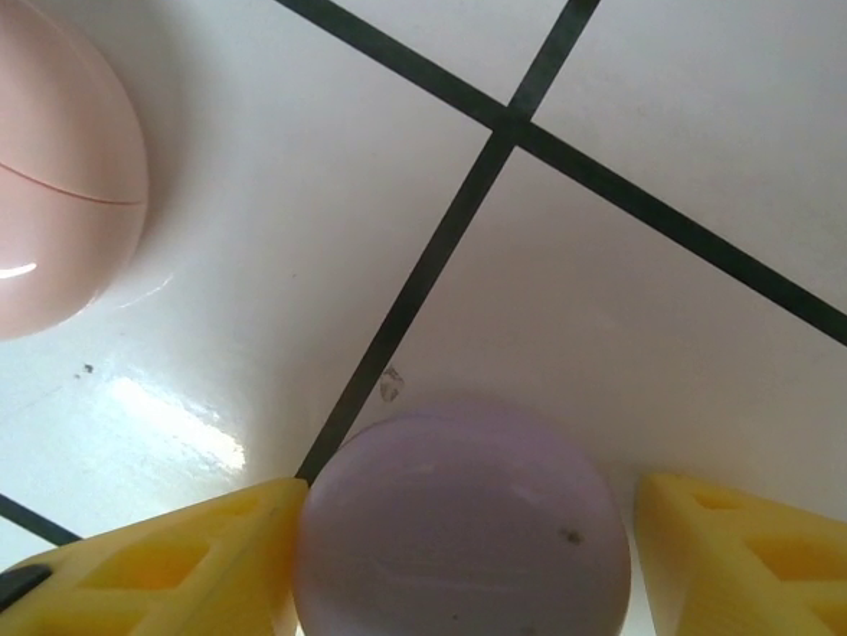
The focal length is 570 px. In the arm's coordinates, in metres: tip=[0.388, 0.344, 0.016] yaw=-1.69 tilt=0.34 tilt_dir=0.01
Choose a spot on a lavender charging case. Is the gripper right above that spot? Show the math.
Lavender charging case: at (464, 528)
Where the gripper would land: (473, 506)
Offset right in the image ≈ -0.001 m
Offset up in the image ≈ 0.006 m (as if seen from straight overhead; perspective puts the point's pixel below the landing spot)
Image right, in the arm's axes = (cos(yaw), sin(yaw)) = (cos(-1.69), sin(-1.69)) = (-0.119, -0.993)
Image up, in the arm's axes = (-sin(yaw), cos(yaw)) = (0.993, -0.119)
Move = offset right * image right + offset up * image up = -0.001 * (-0.119, -0.993) + 0.006 * (0.993, -0.119) = (0.006, 0.000) m
Goal = tip + move = (0.388, 0.344) + (0.006, 0.000) = (0.394, 0.344) m
Distance to move = sqrt(0.006^2 + 0.000^2) = 0.006 m
Lined up (within 0.02 m)? 0.006 < 0.02, so yes
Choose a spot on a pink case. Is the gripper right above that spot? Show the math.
Pink case: at (58, 189)
Where the gripper would land: (473, 506)
Offset right in the image ≈ -0.051 m
Offset up in the image ≈ 0.051 m
Image right, in the arm's axes = (cos(yaw), sin(yaw)) = (cos(-1.69), sin(-1.69)) = (-0.119, -0.993)
Image up, in the arm's axes = (-sin(yaw), cos(yaw)) = (0.993, -0.119)
Move = offset right * image right + offset up * image up = -0.051 * (-0.119, -0.993) + 0.051 * (0.993, -0.119) = (0.057, 0.045) m
Goal = tip + move = (0.388, 0.344) + (0.057, 0.045) = (0.445, 0.389) m
Distance to move = sqrt(0.057^2 + 0.045^2) = 0.073 m
Lined up (within 0.02 m)? 0.073 >= 0.02, so no
